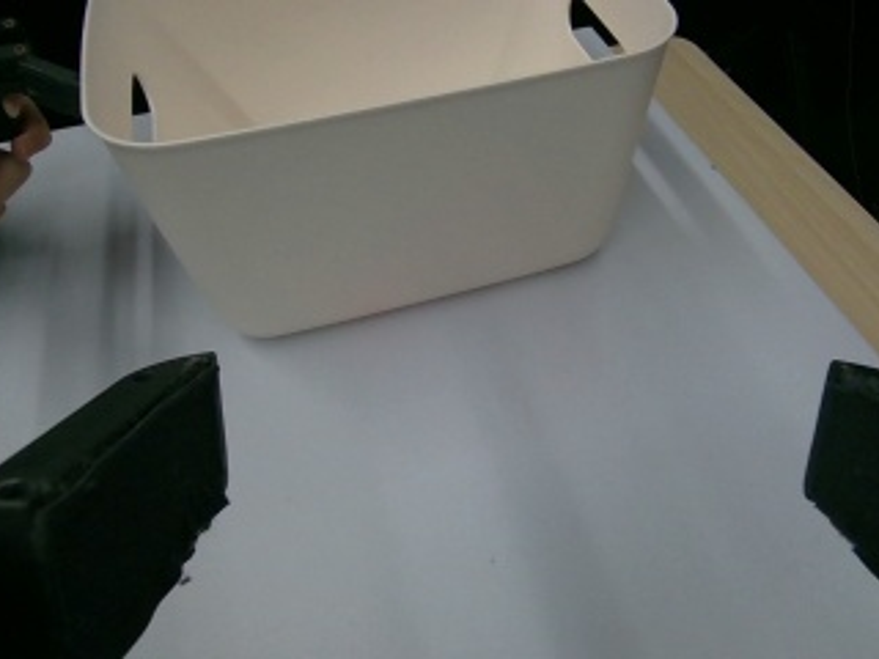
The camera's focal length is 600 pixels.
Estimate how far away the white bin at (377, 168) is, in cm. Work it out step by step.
Real span ≈ 23.5 cm
Edge pixels: (122, 168), (627, 168)
Apparent span = 627 − 122 = 505 px
Depth = focal length × real span ÷ apparent span = 600 × 23.5 ÷ 505 = 27.9 cm
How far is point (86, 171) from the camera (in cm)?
43.9
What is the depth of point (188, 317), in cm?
36.1
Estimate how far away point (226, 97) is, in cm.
39.2
